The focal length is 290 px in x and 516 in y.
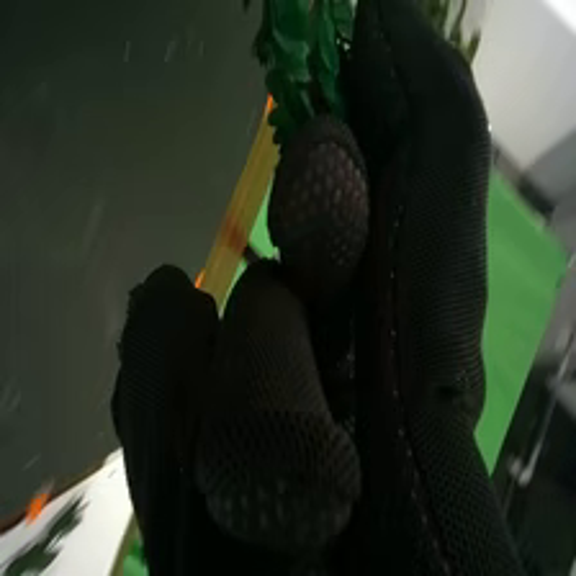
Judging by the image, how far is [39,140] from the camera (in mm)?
121

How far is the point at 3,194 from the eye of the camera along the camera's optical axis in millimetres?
116

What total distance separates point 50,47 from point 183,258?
0.561 feet

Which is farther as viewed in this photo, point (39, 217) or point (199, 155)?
point (199, 155)

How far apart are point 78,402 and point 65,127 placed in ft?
0.410

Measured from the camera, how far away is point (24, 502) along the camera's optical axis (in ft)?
0.621

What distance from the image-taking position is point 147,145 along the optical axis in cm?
18.1

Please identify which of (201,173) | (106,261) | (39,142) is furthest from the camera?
(201,173)

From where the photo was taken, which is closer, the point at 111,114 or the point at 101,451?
the point at 111,114

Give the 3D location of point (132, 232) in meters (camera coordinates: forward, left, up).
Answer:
(0.197, 0.108, 0.020)

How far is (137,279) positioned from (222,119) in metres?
0.102

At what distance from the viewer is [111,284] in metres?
0.195

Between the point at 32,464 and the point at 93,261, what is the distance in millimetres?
87

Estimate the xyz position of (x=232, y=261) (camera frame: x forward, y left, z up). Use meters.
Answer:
(0.426, 0.085, 0.020)

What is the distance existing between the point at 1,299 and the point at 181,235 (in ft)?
0.443

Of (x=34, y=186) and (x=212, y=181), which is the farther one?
(x=212, y=181)

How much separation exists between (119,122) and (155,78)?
0.026 m

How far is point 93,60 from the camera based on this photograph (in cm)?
13.0

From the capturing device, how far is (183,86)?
0.192 meters

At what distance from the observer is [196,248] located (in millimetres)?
296

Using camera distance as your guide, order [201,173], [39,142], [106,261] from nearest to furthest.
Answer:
[39,142] → [106,261] → [201,173]

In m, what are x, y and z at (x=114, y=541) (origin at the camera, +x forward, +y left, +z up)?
(0.370, 0.227, -0.185)

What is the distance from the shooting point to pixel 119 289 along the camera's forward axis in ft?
0.668
